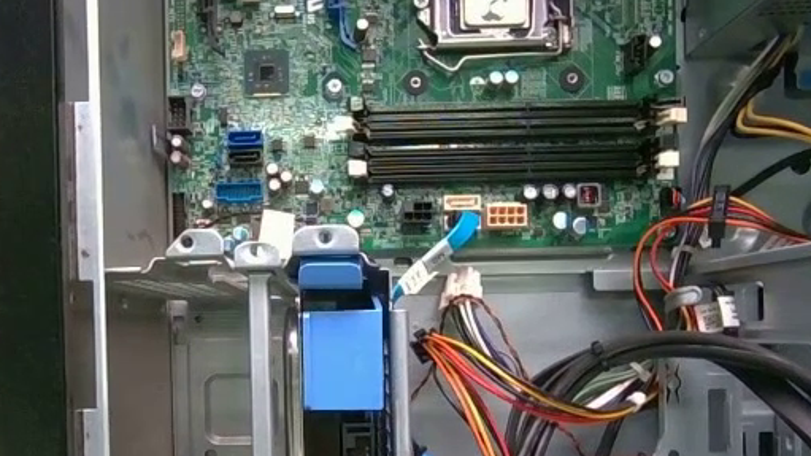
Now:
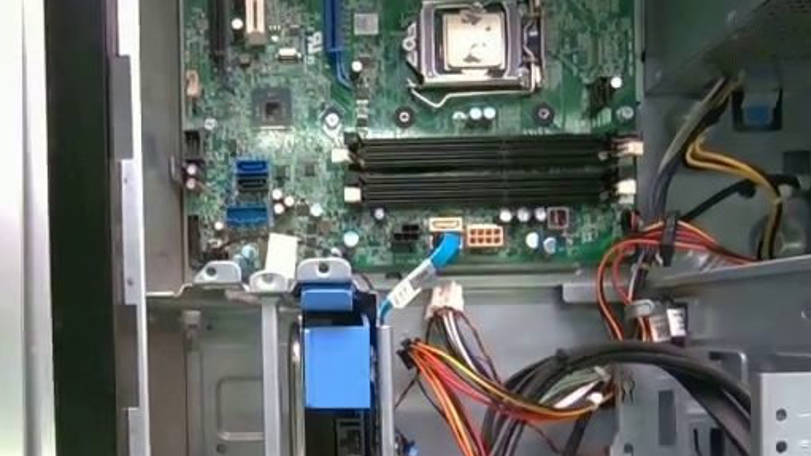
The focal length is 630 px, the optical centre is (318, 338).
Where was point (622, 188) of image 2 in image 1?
[664, 160]
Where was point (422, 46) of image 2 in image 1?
[436, 3]
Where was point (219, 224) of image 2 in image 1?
[208, 203]
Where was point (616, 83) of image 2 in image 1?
[655, 42]
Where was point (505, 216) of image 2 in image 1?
[529, 193]
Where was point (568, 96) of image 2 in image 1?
[600, 58]
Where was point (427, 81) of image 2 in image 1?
[441, 42]
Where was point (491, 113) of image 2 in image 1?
[513, 78]
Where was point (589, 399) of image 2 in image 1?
[630, 399]
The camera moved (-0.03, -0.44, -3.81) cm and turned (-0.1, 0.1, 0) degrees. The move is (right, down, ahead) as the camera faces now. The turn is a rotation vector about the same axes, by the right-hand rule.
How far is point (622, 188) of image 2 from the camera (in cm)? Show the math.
Same point in image 1: (664, 160)
Lens distortion: small
Without the rotation = (664, 160) rotated by (0.1, -0.1, 0) degrees = (663, 159)
Disparity in x = 663 - 622 = 41 px
Pixels from centre = 663 - 318 = 345 px
Depth = (focal length * move right - pixels from centre * move ahead) / disparity = (630 * (-0.03) - 345 * (-3.81)) / 41 = (-18.9 - (-1314.45)) / 41 = 1295.55 / 41 = 31.6 cm
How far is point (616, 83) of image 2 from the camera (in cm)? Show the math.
Same point in image 1: (655, 42)
Lens distortion: small
Without the rotation = (655, 42) rotated by (0.1, -0.1, 0) degrees = (654, 41)
Disparity in y = 41 - 83 = -42 px
Pixels from centre = 41 - 338 = -297 px
Depth = (focal length * move down - pixels from centre * move ahead) / disparity = (630 * (-0.44) - (-297) * (-3.81)) / (-42) = (-277.2 - 1131.57) / (-42) = -1408.77 / (-42) = 33.5 cm
